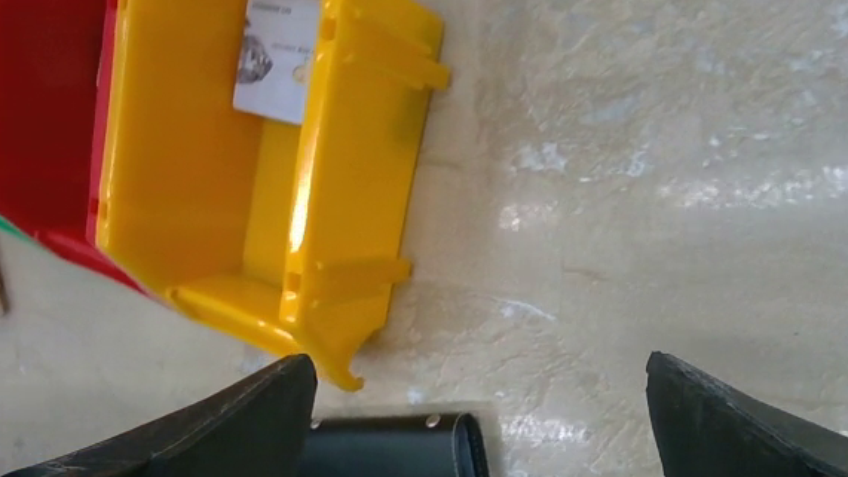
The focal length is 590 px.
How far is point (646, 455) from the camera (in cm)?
23.8
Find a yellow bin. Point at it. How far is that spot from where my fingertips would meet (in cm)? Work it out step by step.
Where the fingertips would meet: at (477, 367), depth ≈ 14.9 cm
Yellow bin: at (260, 222), depth ≈ 31.6 cm
Forward = object depth - fingertip depth = 31.6 - 14.9 = 16.7 cm
Right of the fingertips ≈ -11.9 cm
Down from the fingertips ≈ -5.9 cm
Straight-line distance = sqrt(forward^2 + right^2 + down^2) = sqrt(16.7^2 + (-11.9)^2 + (-5.9)^2) = 21.3 cm
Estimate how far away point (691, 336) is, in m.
0.225
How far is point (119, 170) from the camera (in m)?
0.253
